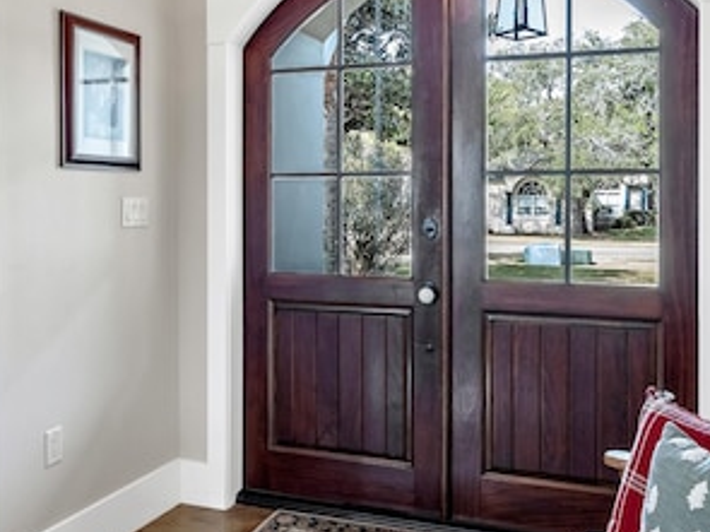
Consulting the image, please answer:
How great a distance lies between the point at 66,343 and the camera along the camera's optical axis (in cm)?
284

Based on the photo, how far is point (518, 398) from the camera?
10.6 feet

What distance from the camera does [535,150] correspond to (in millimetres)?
3147

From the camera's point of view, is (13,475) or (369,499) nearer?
(13,475)

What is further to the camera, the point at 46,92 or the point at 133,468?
the point at 133,468

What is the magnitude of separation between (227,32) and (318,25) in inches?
14.0

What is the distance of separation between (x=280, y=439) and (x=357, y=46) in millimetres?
1561

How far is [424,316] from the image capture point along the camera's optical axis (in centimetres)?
329

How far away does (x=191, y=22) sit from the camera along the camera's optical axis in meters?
3.43

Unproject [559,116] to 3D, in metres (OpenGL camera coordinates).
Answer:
(0.70, 0.52, -3.12)

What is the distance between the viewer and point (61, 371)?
111 inches

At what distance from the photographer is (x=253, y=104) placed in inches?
136

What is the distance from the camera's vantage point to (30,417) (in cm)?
267

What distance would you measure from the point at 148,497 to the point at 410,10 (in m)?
2.06

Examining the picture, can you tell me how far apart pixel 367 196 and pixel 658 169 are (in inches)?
39.9

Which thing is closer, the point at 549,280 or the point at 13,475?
the point at 13,475

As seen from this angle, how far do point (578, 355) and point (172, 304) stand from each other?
1.54 meters

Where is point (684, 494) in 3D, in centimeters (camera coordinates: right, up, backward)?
(61, -42, -172)

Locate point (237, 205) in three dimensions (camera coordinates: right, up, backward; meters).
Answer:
(-0.47, 0.24, -3.45)

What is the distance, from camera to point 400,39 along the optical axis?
329 centimetres

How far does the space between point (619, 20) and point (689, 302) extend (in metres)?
0.97
